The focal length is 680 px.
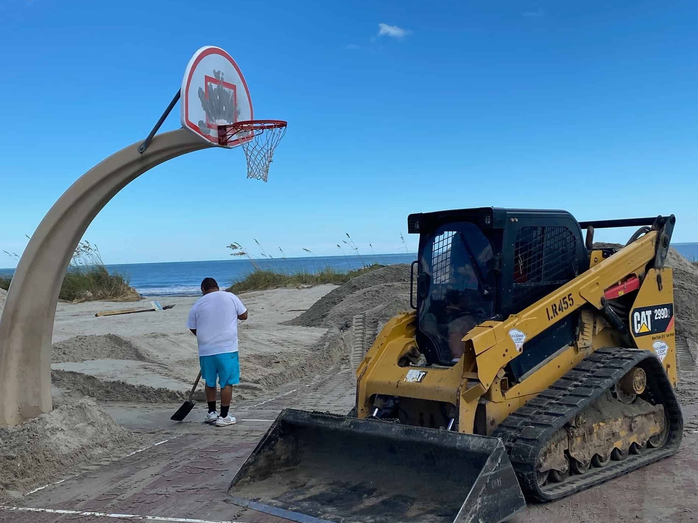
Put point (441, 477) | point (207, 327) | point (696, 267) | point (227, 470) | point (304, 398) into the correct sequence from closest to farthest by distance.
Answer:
point (441, 477), point (227, 470), point (207, 327), point (304, 398), point (696, 267)

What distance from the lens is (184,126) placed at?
598cm

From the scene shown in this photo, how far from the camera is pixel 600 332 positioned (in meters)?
5.92

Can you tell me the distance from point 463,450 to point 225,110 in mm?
4144

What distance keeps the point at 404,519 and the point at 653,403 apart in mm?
2902

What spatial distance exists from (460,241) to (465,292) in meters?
0.41

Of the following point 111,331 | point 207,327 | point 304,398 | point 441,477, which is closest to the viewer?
point 441,477

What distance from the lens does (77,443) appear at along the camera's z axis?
6.07 metres

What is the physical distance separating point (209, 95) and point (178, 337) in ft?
20.4

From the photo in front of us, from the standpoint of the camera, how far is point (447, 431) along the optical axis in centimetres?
438

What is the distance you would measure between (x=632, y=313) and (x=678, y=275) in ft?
30.0

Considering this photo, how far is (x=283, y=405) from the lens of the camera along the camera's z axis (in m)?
8.40

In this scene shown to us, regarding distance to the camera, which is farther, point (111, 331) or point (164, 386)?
point (111, 331)

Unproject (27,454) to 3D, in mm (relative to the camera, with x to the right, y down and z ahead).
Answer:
(-2665, 1599, 5603)

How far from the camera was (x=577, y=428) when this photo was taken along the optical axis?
4998 mm

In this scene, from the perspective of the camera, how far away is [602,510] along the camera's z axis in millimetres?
4414

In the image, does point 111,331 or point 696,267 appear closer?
point 111,331

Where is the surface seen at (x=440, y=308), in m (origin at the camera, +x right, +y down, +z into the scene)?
(0.76, 0.39, 5.57)

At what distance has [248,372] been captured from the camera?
9.97m

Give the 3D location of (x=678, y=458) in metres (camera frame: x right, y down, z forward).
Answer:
(2.72, 1.63, 5.55)

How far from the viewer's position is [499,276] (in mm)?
5137

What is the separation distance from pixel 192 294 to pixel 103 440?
2893 cm
